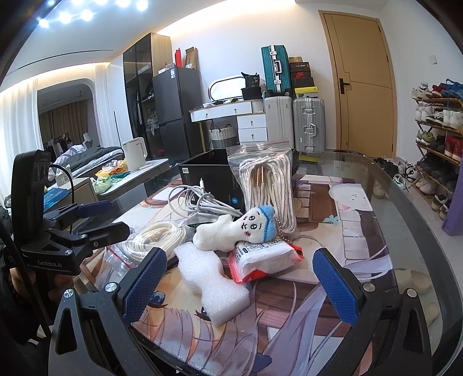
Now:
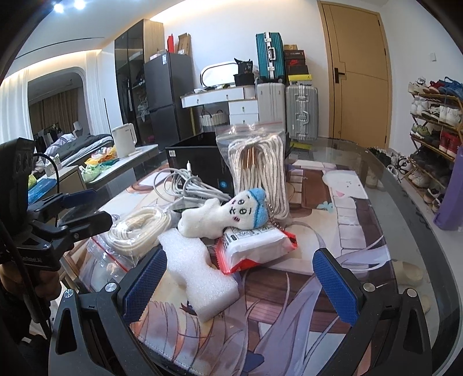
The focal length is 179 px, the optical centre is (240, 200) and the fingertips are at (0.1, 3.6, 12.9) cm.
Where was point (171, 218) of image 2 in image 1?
[186, 233]
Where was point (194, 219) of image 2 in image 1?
[209, 233]
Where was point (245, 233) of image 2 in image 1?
[256, 246]
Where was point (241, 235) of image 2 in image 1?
[252, 248]
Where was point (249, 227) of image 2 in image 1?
[260, 241]
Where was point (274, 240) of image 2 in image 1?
[282, 252]
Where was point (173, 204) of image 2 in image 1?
[188, 219]
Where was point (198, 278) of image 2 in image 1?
[213, 287]
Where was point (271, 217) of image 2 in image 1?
[280, 232]
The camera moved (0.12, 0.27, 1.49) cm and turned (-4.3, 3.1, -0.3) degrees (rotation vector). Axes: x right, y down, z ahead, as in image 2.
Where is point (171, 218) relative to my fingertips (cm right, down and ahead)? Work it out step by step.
Same point in image 1: (186, 233)
Lens distortion: small
Corrected for the turn = (186, 233) rotated by (4.3, -3.1, 0.3) degrees = (176, 219)
Disparity in x = 176 − 171 = 5 px, too small to triangulate
Depth by eye ≈ 19.6 cm
Right of the camera ≈ -8.0 cm
Down from the camera ≈ 2.1 cm
Offset = (right, down, depth) − fingertips = (-8.0, 2.1, 19.6) − (0.1, 3.6, 12.9) = (-8.1, -1.5, 6.7) cm
Between the fingers? no
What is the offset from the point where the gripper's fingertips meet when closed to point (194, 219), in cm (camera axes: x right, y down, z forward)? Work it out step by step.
Same point in image 1: (209, 233)
Lens distortion: small
Corrected for the turn = (209, 233) rotated by (4.3, -3.1, 0.3) degrees = (199, 219)
Disparity in x = 199 − 194 = 5 px, too small to triangulate
Depth by eye ≈ 16.5 cm
Right of the camera = (x − centre x) × depth ÷ focal length = (194 − 240) × 16.5 ÷ 179 = -4.2 cm
Down from the camera = (y − centre y) × depth ÷ focal length = (219 − 200) × 16.5 ÷ 179 = 1.8 cm
Offset = (right, down, depth) − fingertips = (-4.2, 1.8, 16.5) − (0.1, 3.6, 12.9) = (-4.3, -1.8, 3.6) cm
Between the fingers? no
